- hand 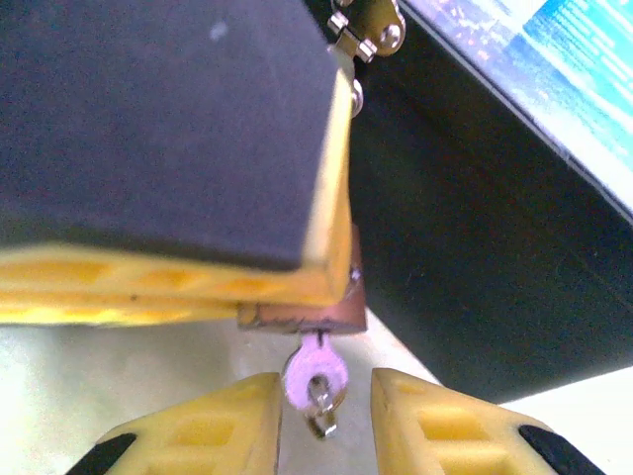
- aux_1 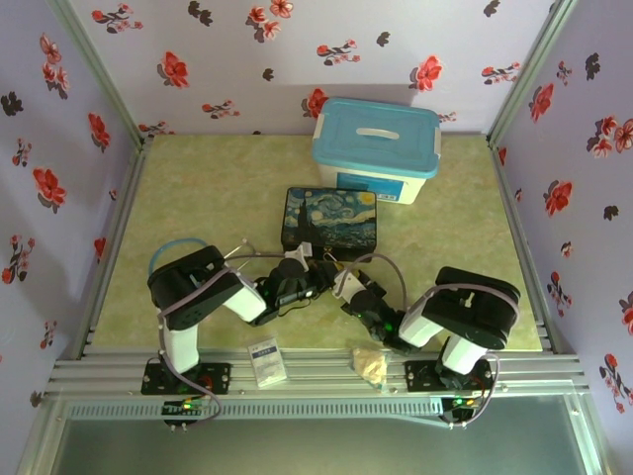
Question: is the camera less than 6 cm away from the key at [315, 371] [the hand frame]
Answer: no

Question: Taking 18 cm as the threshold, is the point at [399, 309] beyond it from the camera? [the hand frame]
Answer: no

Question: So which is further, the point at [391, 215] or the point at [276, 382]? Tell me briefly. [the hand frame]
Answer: the point at [391, 215]

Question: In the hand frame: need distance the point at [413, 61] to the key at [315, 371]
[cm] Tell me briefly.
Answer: Roughly 7.8 cm in a straight line.

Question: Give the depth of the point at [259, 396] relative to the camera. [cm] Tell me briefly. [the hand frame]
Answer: Roughly 7.7 cm.

